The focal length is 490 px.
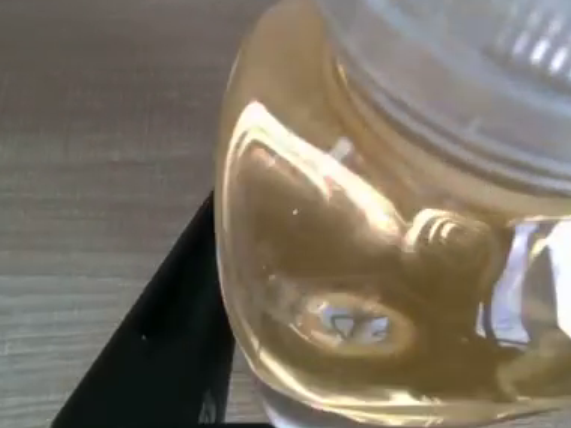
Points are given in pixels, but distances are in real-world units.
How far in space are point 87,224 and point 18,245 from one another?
26mm

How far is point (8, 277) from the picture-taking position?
0.20m

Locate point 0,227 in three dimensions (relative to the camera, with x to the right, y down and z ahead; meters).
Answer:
(-0.112, 0.005, 0.208)

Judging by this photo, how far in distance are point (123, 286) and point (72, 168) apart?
2.30 inches

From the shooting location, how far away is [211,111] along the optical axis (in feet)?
0.77

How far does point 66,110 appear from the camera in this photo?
0.23 metres

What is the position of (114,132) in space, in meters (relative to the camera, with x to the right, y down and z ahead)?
(-0.075, -0.036, 0.229)

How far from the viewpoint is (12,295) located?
19.7 centimetres

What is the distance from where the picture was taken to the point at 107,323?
19.3 centimetres

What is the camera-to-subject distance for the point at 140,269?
203 mm

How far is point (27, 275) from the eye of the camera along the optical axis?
20.0cm

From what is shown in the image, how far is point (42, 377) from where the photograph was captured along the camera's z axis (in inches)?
7.28

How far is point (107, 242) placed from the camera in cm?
20.7

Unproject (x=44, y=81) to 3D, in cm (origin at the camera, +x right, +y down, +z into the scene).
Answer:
(-10.9, -6.1, 23.9)
